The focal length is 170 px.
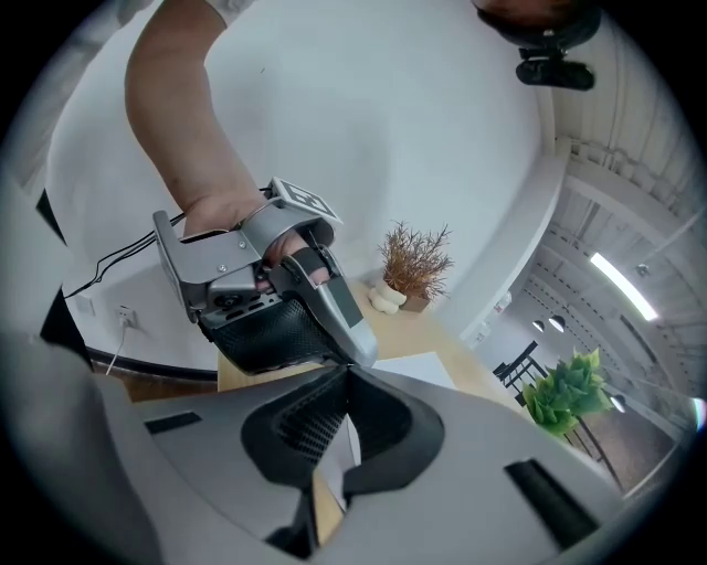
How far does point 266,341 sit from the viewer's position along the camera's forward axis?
128 mm

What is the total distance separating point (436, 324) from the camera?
73.1 cm

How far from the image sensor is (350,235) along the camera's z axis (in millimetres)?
524

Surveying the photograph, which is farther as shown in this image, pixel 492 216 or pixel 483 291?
pixel 483 291

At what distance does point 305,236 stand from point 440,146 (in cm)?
64.1

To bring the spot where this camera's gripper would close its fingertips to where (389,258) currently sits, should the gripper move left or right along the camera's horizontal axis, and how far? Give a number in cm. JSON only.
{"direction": "right", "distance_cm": 11.5}

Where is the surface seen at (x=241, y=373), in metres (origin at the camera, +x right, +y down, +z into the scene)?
(-0.116, 0.095, 0.147)

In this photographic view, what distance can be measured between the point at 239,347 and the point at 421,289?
1.459ft

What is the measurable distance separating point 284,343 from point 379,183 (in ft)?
1.64

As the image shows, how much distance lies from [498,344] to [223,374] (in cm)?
560.6

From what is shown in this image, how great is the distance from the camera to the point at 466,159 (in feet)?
1.68

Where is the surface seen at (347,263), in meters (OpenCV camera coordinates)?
(-0.012, -0.077, 0.587)

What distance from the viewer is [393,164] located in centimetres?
43.1

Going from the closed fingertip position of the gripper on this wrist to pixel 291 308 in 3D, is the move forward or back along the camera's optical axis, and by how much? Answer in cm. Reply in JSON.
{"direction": "forward", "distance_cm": 3.1}

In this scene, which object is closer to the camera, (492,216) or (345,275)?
(345,275)

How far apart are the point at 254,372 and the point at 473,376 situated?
2.153 feet

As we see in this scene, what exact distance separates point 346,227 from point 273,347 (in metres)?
0.44

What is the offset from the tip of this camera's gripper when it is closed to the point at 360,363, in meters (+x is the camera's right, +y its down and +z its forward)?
(0.015, 0.011, 0.023)

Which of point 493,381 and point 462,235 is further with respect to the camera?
point 462,235

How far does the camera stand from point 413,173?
1.557 ft

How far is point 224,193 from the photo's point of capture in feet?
0.36

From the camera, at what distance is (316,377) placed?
0.07 metres

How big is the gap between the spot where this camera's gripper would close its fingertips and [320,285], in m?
0.06

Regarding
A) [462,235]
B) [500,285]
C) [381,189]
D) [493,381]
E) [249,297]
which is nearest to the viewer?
[249,297]

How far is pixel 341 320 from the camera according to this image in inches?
4.82

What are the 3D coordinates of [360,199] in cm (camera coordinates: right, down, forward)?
(2.9, -25.3, 46.0)

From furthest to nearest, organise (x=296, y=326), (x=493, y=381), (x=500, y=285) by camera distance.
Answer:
(x=500, y=285) → (x=493, y=381) → (x=296, y=326)
